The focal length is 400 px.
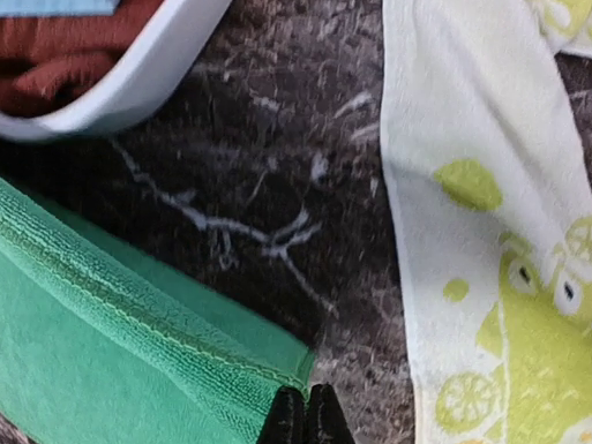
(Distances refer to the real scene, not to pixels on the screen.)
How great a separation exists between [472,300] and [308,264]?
0.293 feet

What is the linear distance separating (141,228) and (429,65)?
0.184 metres

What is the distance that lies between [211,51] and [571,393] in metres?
0.288

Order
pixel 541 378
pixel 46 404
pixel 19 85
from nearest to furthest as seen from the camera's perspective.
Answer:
pixel 19 85, pixel 541 378, pixel 46 404

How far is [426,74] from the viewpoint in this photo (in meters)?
0.191

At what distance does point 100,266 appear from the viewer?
0.116 m

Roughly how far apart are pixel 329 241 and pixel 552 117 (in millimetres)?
136

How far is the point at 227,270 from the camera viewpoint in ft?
0.687

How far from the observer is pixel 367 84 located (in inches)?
8.24

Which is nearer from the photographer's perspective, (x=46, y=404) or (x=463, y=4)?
(x=463, y=4)

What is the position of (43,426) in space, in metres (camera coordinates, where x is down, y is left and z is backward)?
(0.146, 0.178, -0.215)

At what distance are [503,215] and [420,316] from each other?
0.067 metres

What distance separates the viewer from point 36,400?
8.56 inches

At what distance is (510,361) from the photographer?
0.609ft

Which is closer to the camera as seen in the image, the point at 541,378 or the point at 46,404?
the point at 541,378

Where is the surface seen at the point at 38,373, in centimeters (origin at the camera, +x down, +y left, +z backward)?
(10.5, 17.5, -21.8)

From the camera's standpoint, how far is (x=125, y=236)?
21.7 centimetres

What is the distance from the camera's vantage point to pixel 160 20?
13.8 centimetres

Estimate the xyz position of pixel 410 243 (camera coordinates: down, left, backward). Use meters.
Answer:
(0.012, -0.059, -0.199)

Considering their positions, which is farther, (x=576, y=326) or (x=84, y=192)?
(x=84, y=192)

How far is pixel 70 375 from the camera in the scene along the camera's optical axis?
21.7 centimetres

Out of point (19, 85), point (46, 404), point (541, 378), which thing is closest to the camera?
point (19, 85)

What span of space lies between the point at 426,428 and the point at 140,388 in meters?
0.165
